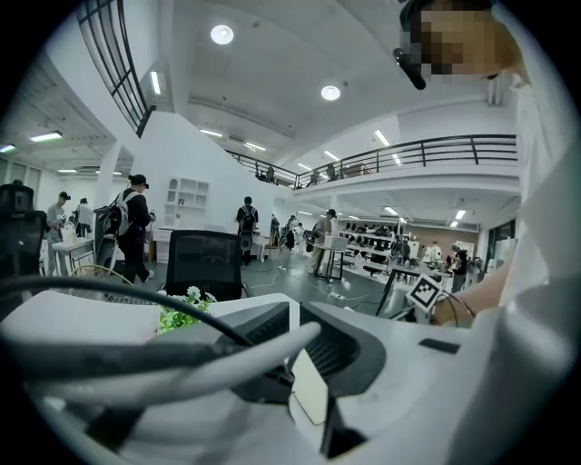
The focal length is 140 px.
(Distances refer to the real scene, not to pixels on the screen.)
Judging from the image, how far is pixel 328,162 from pixel 399,183?
That's roughly 5.79m.
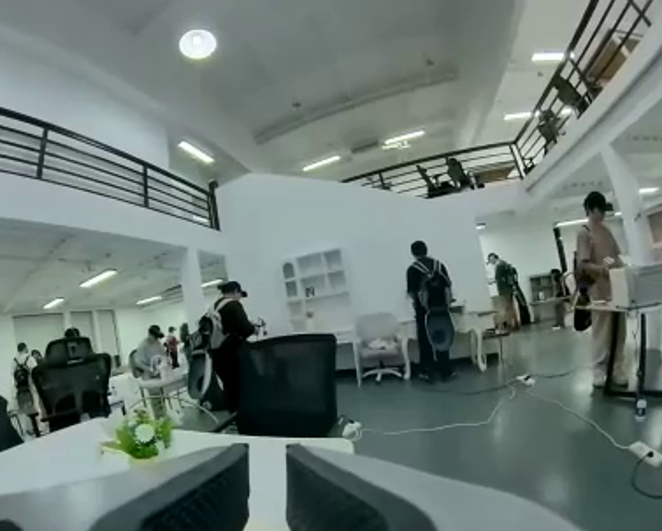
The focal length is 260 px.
Judging from the image, how far is pixel 264,530 from pixel 111,134?
That's roughly 4.70m.
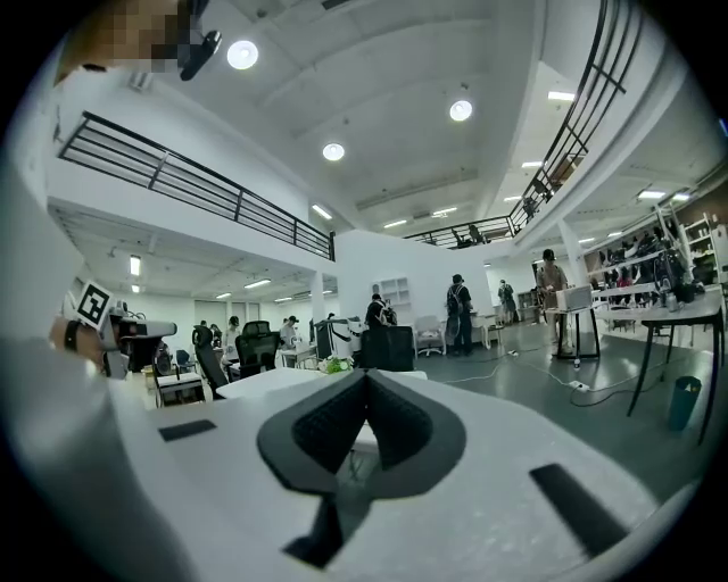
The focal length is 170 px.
Judging from the image, how far is the table seen at 273,380 from pixel 307,133?
That's roughly 5.80m.
